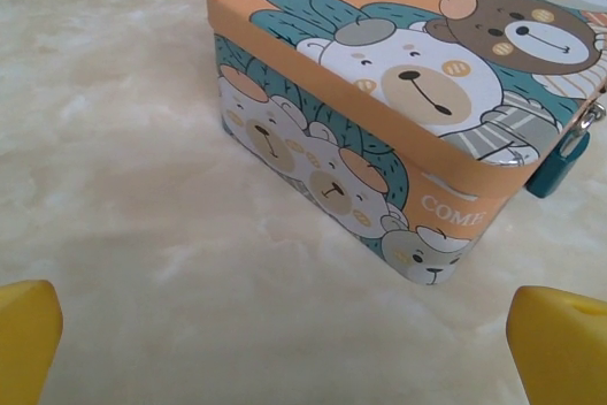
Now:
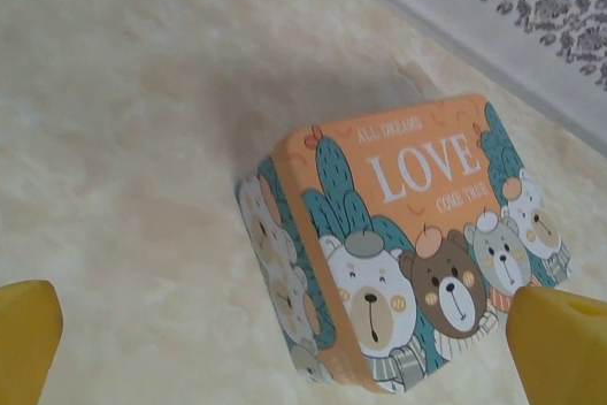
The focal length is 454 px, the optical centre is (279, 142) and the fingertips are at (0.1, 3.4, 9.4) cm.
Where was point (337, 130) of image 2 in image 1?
out of view
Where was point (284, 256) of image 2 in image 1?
[294, 131]
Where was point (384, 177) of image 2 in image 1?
out of view
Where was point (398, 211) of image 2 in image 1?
out of view
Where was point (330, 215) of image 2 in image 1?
[300, 23]
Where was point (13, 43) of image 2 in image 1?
out of view
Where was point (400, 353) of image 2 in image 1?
[498, 115]
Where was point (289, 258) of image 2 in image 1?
[299, 127]
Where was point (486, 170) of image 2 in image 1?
out of view
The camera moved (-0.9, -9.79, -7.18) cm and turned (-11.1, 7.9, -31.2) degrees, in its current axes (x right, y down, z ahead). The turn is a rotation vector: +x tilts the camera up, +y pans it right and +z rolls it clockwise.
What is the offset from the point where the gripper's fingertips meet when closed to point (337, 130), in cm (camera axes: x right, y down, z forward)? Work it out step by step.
Same point in image 1: out of view, so can't triangulate
Estimated depth ≈ 23.7 cm
Right of the camera = (x - centre x) · depth / focal length = (337 - 279) · 23.7 / 454 = 3.0 cm
Down from the camera = (y - centre y) · depth / focal length = (130 - 142) · 23.7 / 454 = -0.6 cm
From the fingertips = (right, down, depth) - fingertips = (3.0, -0.6, 23.7) - (0.1, 3.4, 9.4) = (2.9, -4.0, 14.3) cm
Between the fingers? no
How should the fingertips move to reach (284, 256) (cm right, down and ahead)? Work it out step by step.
Same point in image 1: (294, 131)
Lens distortion: small
Without the rotation = (294, 131) rotated by (11.1, -7.9, 31.2) degrees = (261, 38)
Parallax in y = 38 - 256 = -218 px
Pixels from centre = 38 - 142 = -104 px
Depth = (focal length · move down - pixels from centre · move ahead) / parallax = (454 · (-9.79) - (-104) · (-7.18)) / (-218) = (-4444.66 - 746.72) / (-218) = -5191.38 / (-218) = 23.8 cm
Right of the camera = (x - centre x) · depth / focal length = (284 - 279) · 23.8 / 454 = 0.3 cm
Down from the camera = (y - centre y) · depth / focal length = (256 - 142) · 23.8 / 454 = 6.0 cm
From the fingertips = (right, down, depth) - fingertips = (0.3, 6.0, 23.8) - (0.1, 3.4, 9.4) = (0.2, 2.6, 14.4) cm
Between the fingers? no
